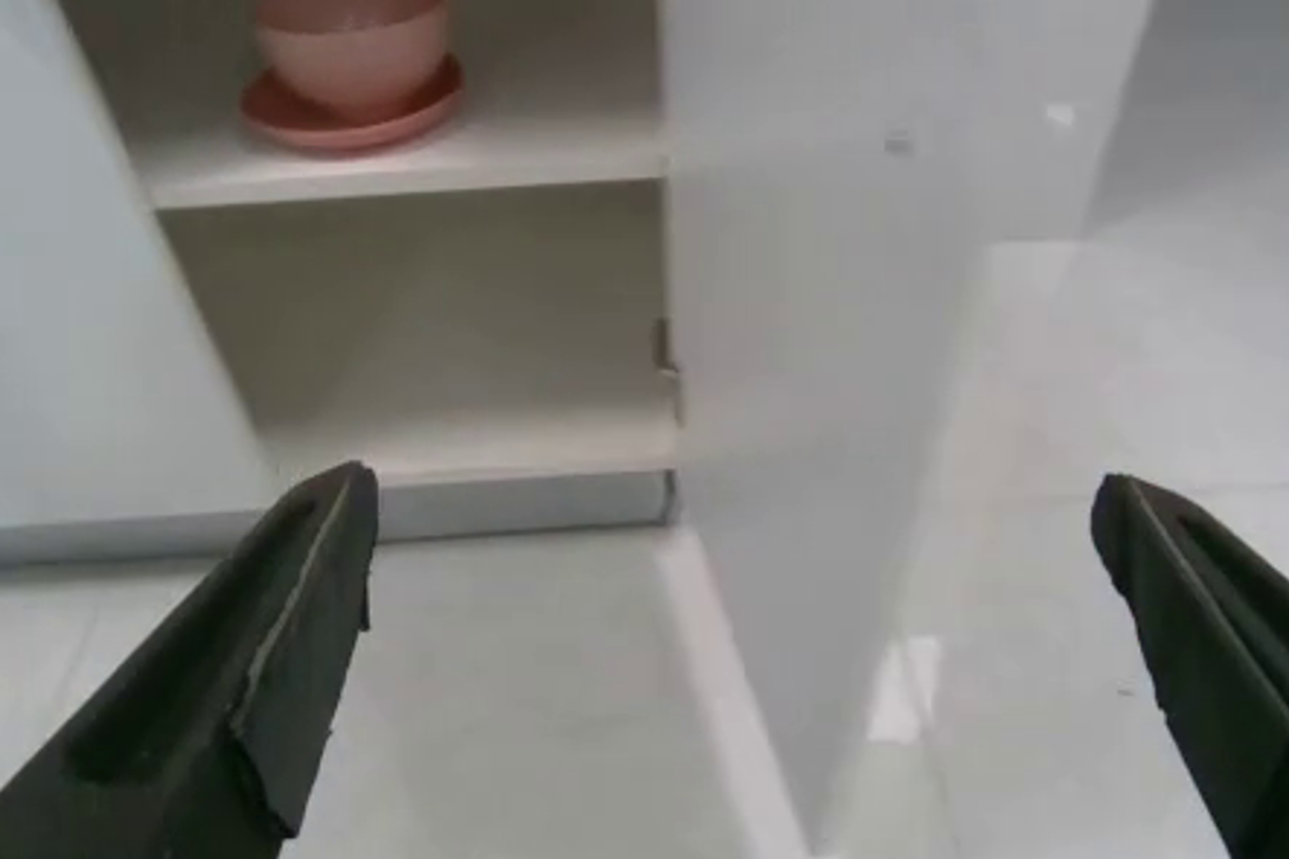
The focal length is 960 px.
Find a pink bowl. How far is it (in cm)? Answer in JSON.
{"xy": [356, 53], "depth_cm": 66.4}
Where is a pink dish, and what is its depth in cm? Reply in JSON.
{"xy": [309, 129], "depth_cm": 68.8}
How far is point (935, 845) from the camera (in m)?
0.784
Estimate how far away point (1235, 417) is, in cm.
116.2
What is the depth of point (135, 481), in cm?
84.5
